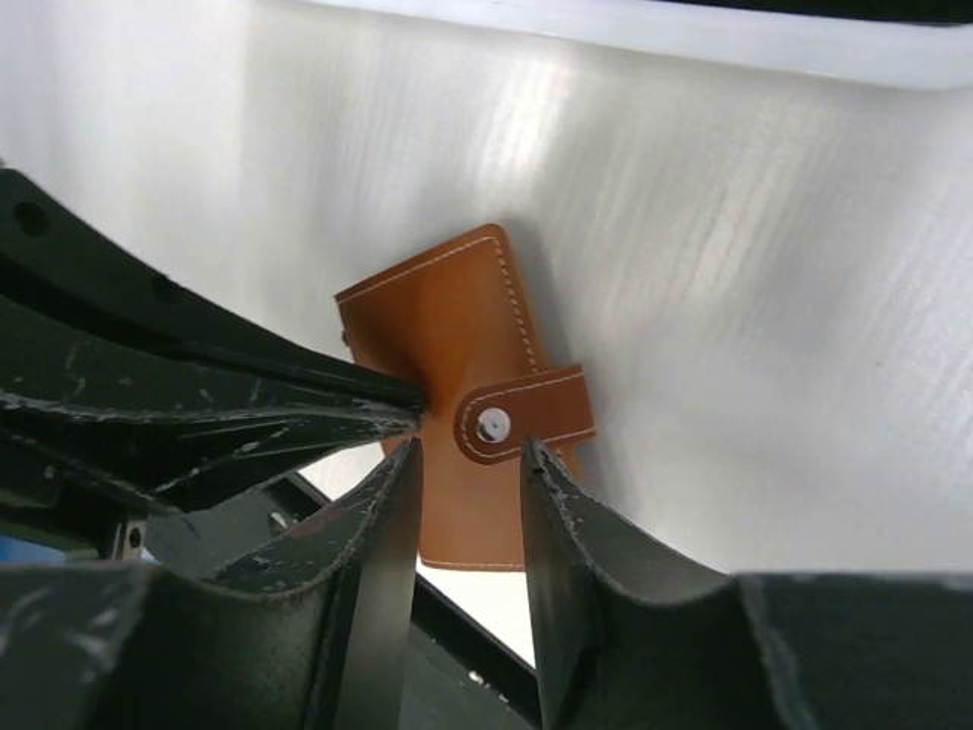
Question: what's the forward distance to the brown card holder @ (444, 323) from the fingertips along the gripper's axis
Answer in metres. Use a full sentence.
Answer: Moving straight along its axis, the tool tip reaches the level of the brown card holder @ (444, 323) after 0.049 metres.

